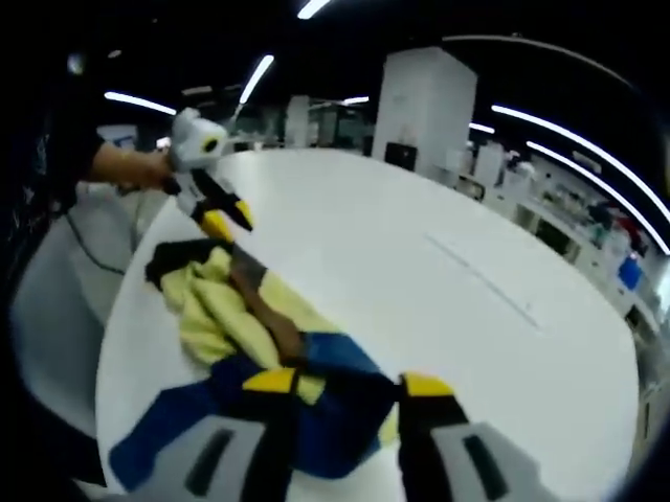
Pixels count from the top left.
From where the picture was taken, the spot at column 206, row 381 is about 0.144 meters away.
The camera sees the spot at column 280, row 128 at a depth of 4.443 meters.
The spot at column 528, row 217 appears at a camera distance of 1.803 meters.
Measured from the camera, the spot at column 380, row 244 is 0.374 meters away.
Looking at the spot at column 255, row 420 and the spot at column 198, row 134, the one further back is the spot at column 198, row 134.
The spot at column 171, row 286 lies at roughly 0.212 meters from the camera.
